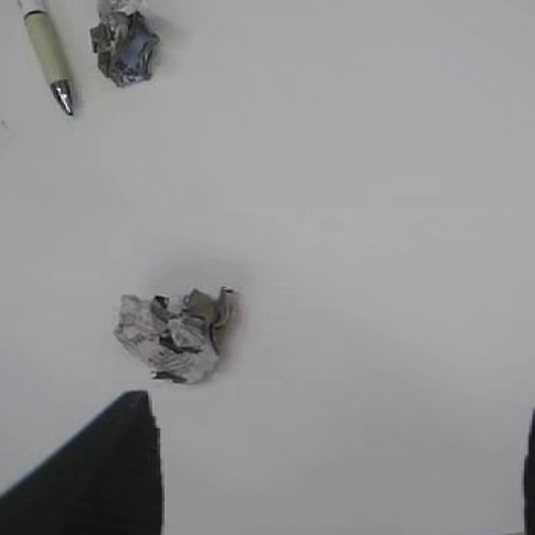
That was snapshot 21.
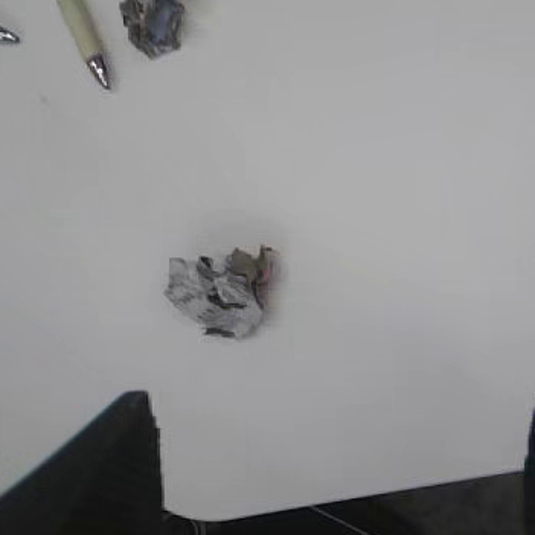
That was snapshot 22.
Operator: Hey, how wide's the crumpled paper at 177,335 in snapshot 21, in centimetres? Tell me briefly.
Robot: I'd put it at 4.4 cm.
